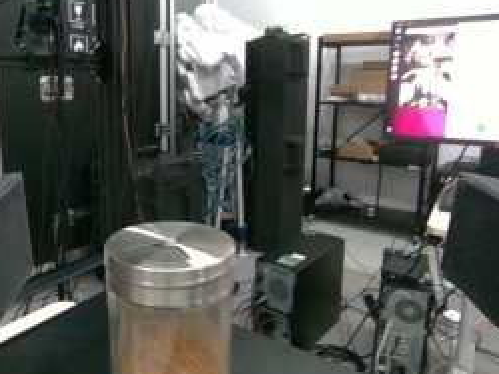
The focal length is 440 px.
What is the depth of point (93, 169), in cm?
200.0
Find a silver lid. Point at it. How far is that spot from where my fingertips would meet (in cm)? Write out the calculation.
Where the fingertips would meet: at (228, 188), depth ≈ 11.2 cm
Silver lid: at (169, 259), depth ≈ 15.3 cm
Forward = object depth − fingertip depth = 15.3 − 11.2 = 4.1 cm
Right of the fingertips ≈ -1.7 cm
Down from the fingertips ≈ 2.7 cm
Distance = √(forward² + right² + down²) = √(4.1² + (-1.7)² + 2.7²) = 5.2 cm
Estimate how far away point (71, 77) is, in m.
1.94
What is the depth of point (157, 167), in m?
1.86
